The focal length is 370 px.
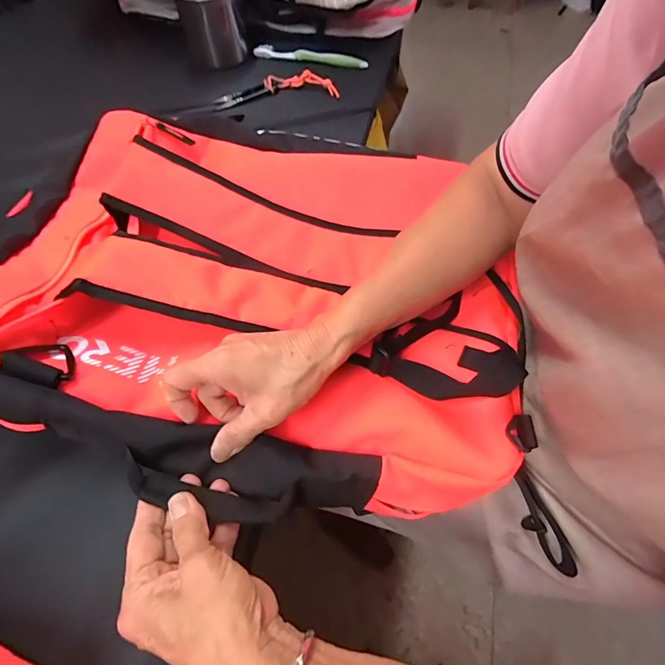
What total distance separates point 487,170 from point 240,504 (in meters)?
0.336

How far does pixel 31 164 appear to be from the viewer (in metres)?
0.494

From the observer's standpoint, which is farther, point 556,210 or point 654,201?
point 556,210

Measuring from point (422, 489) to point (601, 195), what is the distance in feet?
0.769

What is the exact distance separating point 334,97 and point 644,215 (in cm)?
52.0

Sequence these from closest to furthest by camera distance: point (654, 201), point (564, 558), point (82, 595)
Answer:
point (654, 201) < point (82, 595) < point (564, 558)

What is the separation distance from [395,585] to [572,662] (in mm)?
413

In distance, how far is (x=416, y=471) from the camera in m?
0.298

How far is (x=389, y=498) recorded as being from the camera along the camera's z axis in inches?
11.98

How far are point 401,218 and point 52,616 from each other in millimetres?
534

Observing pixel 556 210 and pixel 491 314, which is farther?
pixel 491 314

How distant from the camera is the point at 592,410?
21.7 cm

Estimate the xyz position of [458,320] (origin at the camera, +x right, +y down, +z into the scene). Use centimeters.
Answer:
(12.7, -1.2, 37.4)

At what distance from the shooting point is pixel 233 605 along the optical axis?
0.207 metres

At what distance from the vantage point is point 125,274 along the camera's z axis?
12.41 inches

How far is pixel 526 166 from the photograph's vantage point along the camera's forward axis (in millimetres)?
288

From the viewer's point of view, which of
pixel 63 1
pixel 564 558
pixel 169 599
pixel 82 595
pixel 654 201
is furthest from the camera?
pixel 63 1

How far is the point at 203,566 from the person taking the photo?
0.215m

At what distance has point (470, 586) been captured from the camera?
0.880m

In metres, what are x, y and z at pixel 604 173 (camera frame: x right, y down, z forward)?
(0.133, -0.078, 0.182)

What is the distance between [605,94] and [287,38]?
59.2cm

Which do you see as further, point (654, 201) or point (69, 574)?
point (69, 574)

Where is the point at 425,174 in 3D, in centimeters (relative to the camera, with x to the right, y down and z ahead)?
(11.8, -20.1, 47.1)
